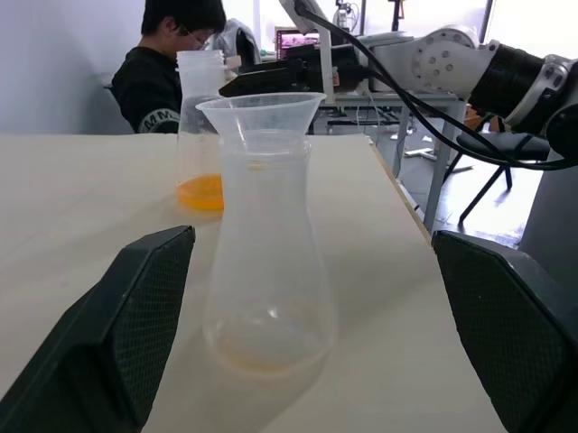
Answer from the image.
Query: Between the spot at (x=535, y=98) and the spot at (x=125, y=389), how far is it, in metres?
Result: 0.370 meters
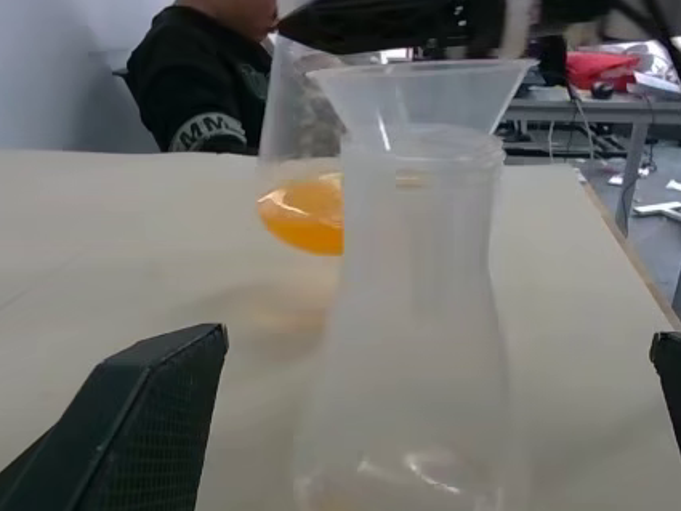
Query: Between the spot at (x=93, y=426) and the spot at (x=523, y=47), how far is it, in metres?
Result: 0.275 meters
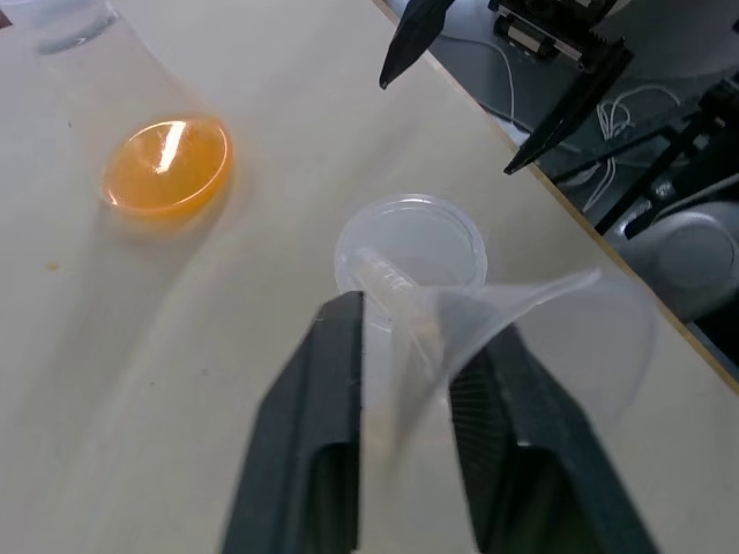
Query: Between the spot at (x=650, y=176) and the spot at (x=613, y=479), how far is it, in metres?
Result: 0.870 meters
